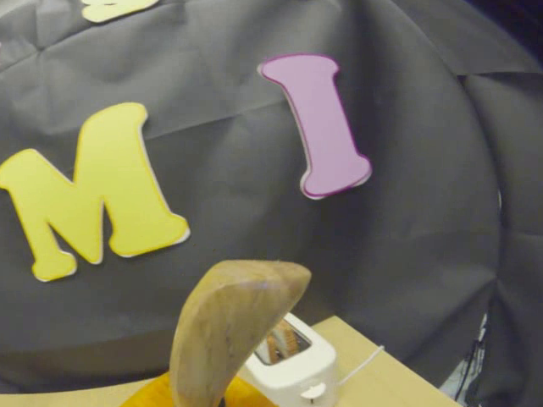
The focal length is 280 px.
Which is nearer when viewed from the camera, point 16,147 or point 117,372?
point 16,147

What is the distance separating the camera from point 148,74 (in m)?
0.459

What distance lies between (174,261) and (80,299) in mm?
222

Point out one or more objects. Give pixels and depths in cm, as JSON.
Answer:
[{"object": "spoon", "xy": [233, 335], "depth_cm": 7.5}, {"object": "holder", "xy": [296, 369], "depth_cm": 31.1}]

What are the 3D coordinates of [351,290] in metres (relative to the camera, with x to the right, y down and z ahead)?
(0.206, 0.226, 0.611)

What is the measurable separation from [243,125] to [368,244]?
38.9 centimetres

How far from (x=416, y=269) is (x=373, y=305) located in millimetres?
152

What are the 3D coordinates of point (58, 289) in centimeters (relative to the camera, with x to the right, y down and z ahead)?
(-41.6, 18.3, 38.7)

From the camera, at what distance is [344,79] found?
1.724 ft

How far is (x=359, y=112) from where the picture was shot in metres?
0.536

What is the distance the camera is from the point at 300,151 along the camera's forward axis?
50.9 centimetres

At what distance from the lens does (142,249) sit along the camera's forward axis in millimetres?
439

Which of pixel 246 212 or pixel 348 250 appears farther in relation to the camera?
pixel 348 250

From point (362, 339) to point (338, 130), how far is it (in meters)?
0.509

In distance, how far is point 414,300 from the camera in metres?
0.581

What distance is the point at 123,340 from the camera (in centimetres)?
42.4

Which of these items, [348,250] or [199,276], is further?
[348,250]

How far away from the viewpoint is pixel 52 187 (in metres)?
0.393
